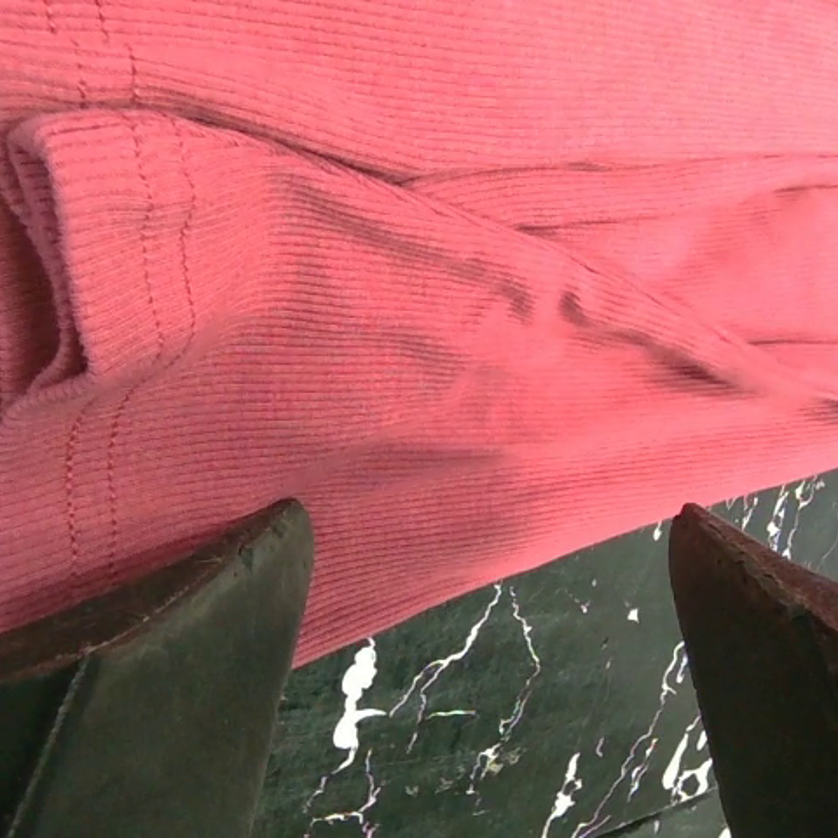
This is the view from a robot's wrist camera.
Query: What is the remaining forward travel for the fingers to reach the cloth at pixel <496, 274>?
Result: The cloth at pixel <496, 274> is 0.035 m ahead.
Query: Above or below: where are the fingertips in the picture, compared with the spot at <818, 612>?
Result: The fingertips appear above the spot at <818, 612> in the picture.
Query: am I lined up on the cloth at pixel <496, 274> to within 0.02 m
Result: no
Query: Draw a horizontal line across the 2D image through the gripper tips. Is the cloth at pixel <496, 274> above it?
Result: Yes.
